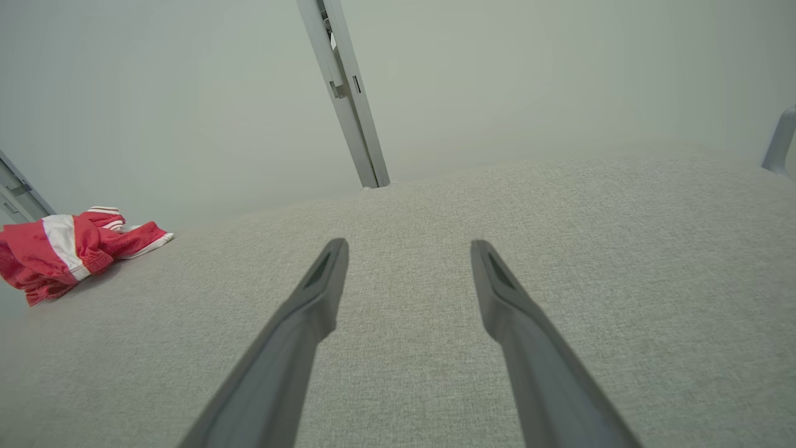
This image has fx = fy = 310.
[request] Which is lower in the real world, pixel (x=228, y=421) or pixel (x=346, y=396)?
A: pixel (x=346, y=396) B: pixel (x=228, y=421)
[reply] A
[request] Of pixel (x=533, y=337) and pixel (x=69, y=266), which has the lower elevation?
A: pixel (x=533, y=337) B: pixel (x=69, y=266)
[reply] B
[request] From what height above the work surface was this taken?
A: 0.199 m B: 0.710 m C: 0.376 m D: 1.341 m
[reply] A
